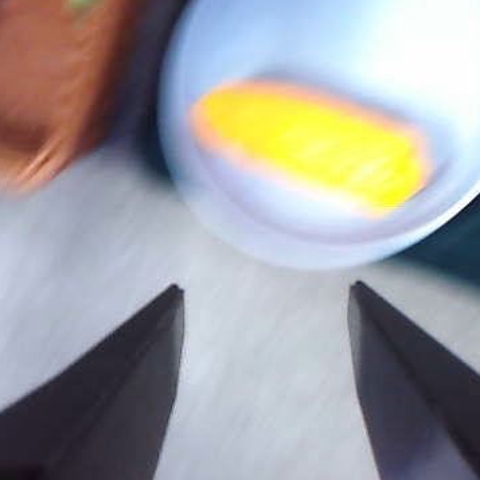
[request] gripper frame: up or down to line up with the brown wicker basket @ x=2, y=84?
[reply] Down
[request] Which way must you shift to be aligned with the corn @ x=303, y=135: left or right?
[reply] Right
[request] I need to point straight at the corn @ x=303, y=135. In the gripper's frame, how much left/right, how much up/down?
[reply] Right: 0.7 inches, down: 1.1 inches
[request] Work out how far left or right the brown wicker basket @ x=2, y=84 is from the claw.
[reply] Left: 7.7 inches
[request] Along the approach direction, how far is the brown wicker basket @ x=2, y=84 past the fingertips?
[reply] Approx. 13.3 inches
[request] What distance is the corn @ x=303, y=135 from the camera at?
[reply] Approx. 12.1 inches
